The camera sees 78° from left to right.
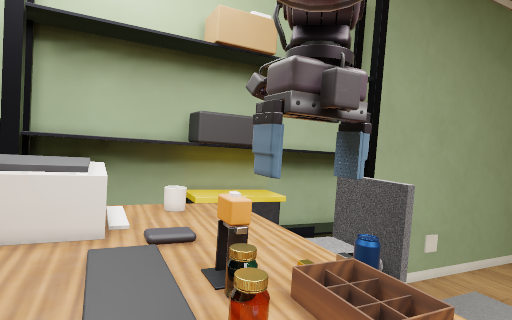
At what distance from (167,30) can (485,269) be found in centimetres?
359.8

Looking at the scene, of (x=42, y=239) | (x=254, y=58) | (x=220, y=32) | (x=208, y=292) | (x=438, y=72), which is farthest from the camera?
(x=438, y=72)

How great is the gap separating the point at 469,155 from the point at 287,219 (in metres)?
2.017

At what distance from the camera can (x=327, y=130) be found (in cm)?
219.0

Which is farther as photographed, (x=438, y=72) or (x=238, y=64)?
(x=438, y=72)

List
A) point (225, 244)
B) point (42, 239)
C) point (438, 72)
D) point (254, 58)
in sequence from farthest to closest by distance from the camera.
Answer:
point (438, 72) > point (254, 58) > point (42, 239) > point (225, 244)

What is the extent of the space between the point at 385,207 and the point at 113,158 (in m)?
1.376

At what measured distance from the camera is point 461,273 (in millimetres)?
3007

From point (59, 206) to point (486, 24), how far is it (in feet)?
11.911

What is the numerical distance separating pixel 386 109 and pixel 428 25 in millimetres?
821

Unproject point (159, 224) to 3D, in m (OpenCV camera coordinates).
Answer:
(-0.330, 0.220, 1.086)

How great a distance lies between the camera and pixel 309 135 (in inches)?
83.70

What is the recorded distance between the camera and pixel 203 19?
1.752 meters

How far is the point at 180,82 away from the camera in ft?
5.646

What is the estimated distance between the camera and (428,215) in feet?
9.007

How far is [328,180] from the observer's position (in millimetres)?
2226

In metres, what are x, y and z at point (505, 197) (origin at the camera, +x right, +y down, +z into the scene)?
(2.578, 0.387, 3.283)

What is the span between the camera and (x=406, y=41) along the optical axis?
247.3 centimetres

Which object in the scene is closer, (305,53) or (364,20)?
(305,53)

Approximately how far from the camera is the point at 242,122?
1651 millimetres

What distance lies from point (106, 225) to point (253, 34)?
45.24 inches

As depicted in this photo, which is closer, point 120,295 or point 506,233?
point 120,295

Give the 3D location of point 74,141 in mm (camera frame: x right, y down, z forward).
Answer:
(-867, -88, 1518)
